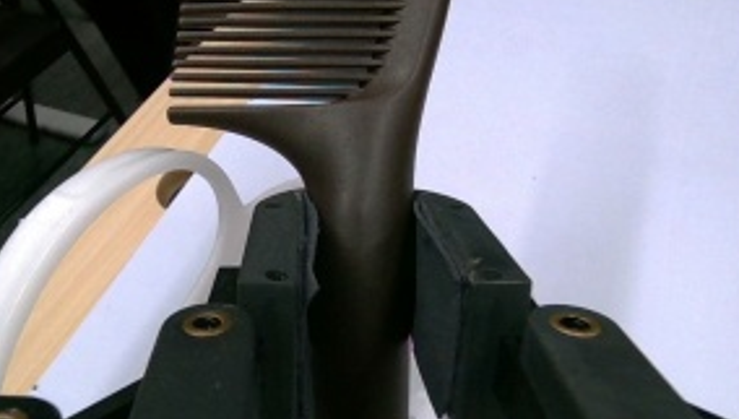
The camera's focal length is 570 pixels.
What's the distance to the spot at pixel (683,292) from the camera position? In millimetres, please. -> 241 mm
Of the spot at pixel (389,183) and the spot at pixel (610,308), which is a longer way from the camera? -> the spot at pixel (610,308)
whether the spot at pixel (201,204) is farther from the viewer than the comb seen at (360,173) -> yes
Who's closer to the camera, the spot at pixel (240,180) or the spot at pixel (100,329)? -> the spot at pixel (100,329)
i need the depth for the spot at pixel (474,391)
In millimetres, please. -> 84 mm
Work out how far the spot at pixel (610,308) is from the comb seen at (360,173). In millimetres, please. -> 177 mm
